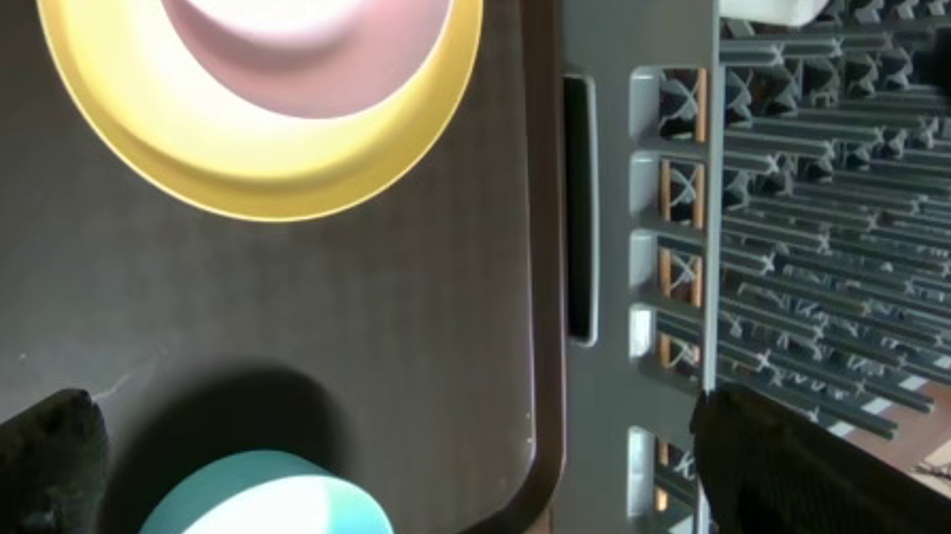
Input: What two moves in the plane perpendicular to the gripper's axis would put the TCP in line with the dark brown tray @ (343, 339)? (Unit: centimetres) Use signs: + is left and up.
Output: (2.4, -14.3)
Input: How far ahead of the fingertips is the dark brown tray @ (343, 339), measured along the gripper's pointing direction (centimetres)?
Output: 19.4
